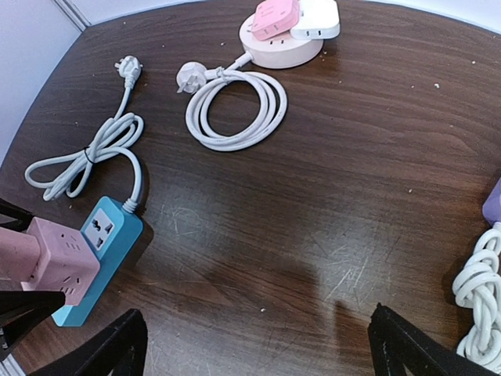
If grasping right here misses the plug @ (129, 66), was the gripper too far to the right or left in the camera view?
Answer: right
From the camera's perspective, is 'to the left of the pink cube socket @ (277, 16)' a wrong description of where the plug is?
Answer: no
